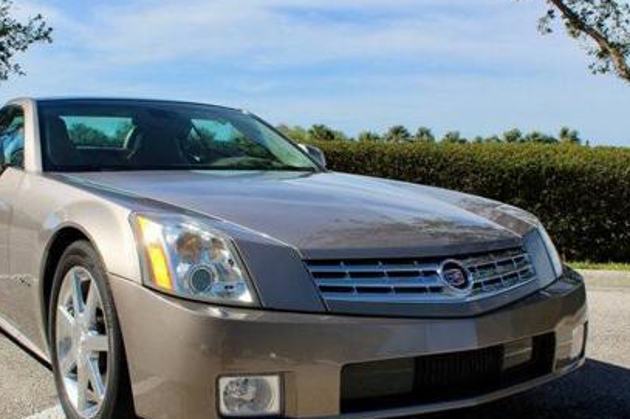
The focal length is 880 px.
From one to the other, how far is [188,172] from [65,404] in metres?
1.25

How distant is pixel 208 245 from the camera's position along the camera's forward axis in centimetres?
293

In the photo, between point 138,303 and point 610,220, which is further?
point 610,220

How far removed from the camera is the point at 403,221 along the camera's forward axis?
3.30 metres

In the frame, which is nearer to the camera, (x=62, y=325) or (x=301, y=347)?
(x=301, y=347)

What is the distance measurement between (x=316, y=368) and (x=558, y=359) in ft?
3.66

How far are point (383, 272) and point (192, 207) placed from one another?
0.75m

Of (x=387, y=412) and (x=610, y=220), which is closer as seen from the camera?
(x=387, y=412)

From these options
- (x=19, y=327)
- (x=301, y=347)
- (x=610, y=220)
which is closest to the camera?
(x=301, y=347)

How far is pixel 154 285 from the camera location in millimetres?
2914

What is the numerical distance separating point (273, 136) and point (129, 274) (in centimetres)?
225

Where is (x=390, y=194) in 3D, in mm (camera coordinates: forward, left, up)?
(3889, -331, 68)

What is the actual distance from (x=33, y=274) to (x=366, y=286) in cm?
161

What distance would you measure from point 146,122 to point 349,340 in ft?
7.38

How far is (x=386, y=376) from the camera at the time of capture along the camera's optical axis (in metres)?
2.88

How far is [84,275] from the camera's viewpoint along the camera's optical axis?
334 cm

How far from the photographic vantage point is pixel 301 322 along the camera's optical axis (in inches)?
110

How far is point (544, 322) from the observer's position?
3.30 meters

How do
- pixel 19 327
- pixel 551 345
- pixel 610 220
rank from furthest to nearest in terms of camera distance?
pixel 610 220 → pixel 19 327 → pixel 551 345

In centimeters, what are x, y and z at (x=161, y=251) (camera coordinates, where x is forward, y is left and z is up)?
(295, 52, -14)

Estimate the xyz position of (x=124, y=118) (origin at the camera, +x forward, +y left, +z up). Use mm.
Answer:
(4603, 1005, 482)

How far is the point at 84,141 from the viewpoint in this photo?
4.34 meters

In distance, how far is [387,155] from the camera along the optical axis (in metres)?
11.8
